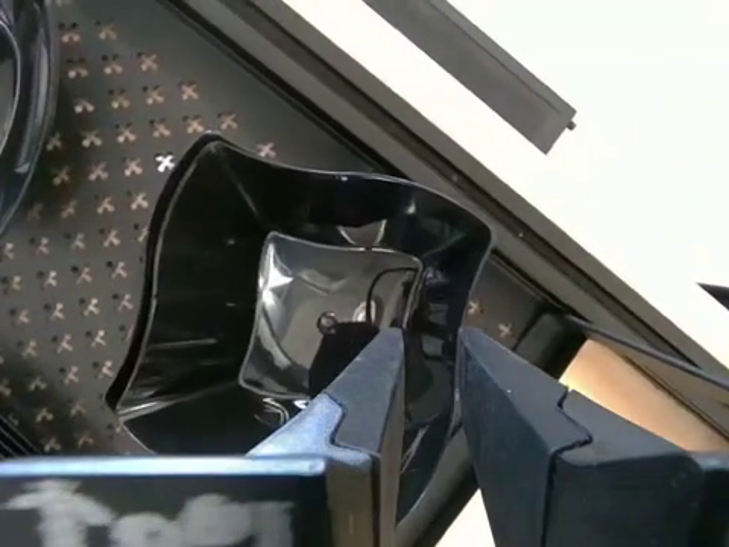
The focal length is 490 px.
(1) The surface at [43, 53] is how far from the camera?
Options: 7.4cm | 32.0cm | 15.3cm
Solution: 15.3cm
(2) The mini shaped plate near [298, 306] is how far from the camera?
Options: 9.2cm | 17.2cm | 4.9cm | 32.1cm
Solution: 17.2cm
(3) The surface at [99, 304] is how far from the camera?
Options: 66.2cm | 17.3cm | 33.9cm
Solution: 17.3cm
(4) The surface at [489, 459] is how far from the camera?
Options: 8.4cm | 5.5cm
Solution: 8.4cm
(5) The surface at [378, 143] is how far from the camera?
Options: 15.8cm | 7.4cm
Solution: 15.8cm
